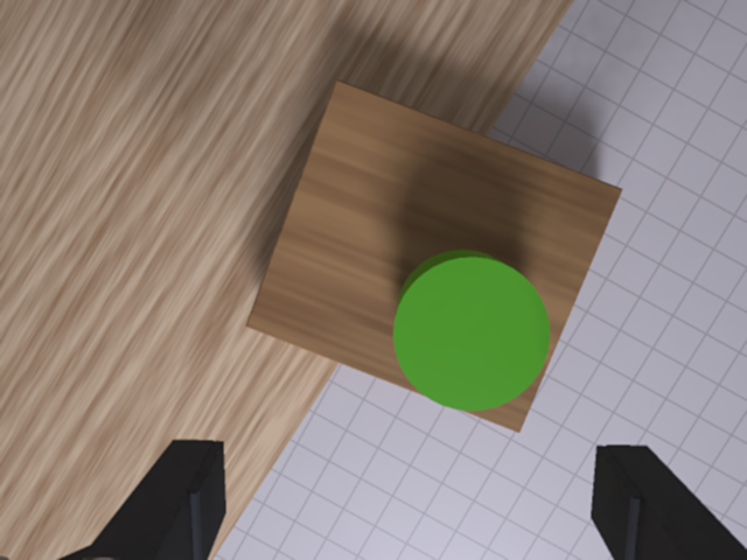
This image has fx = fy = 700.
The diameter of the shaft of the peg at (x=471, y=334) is 0.038 m.
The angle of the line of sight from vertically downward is 6 degrees.
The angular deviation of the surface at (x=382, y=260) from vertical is 90 degrees.
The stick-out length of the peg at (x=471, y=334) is 0.031 m.
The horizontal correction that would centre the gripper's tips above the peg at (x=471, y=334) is 0.031 m.
